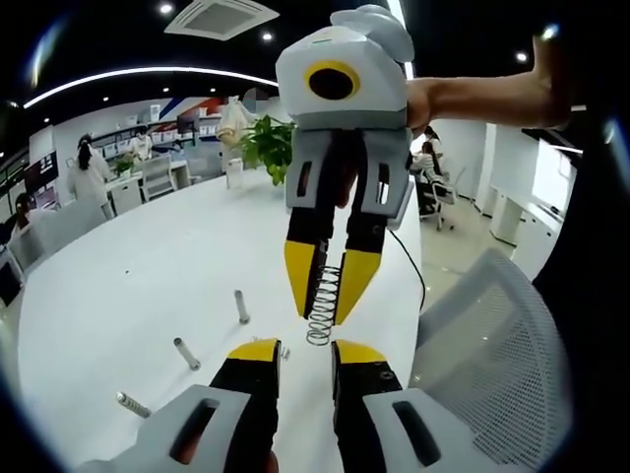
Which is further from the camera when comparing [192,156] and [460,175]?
[460,175]

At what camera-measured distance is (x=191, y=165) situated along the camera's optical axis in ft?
6.594

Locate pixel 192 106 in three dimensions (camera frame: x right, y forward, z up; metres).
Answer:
(-3.266, 4.123, 3.828)

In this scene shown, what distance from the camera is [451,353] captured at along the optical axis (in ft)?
0.724

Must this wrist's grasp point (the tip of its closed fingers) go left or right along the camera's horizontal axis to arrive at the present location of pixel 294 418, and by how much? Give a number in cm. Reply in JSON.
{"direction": "left", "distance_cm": 2.1}

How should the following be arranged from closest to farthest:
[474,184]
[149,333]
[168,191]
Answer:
[149,333], [168,191], [474,184]

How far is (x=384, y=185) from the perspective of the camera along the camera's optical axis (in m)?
0.129

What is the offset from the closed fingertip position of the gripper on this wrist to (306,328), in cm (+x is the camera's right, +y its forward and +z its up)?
(-0.9, 16.8, -6.1)

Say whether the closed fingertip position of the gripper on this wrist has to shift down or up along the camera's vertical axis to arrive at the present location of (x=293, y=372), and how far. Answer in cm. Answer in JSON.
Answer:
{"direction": "down", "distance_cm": 9.7}

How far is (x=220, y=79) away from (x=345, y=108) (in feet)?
20.537

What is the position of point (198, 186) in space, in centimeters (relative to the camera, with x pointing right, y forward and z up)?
(-64.5, 104.1, 33.7)

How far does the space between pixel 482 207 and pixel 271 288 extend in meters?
5.074

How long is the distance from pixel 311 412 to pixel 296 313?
0.156 m

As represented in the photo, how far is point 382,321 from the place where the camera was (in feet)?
0.966

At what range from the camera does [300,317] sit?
301 mm

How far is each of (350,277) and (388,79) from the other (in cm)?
11.2

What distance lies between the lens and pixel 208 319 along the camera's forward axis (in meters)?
0.282

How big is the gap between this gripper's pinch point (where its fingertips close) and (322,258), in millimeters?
52

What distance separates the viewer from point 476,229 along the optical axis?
2817mm

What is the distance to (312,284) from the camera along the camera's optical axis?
124 mm

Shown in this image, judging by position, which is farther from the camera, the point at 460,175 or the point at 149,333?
the point at 460,175

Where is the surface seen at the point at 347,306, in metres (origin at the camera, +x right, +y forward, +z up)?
(0.022, 0.115, -0.035)

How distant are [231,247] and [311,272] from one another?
39.6cm

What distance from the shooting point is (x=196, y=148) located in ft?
6.927

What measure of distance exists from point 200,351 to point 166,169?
300.9 cm

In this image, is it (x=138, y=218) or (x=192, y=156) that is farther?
(x=192, y=156)

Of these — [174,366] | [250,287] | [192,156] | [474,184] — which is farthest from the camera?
[474,184]
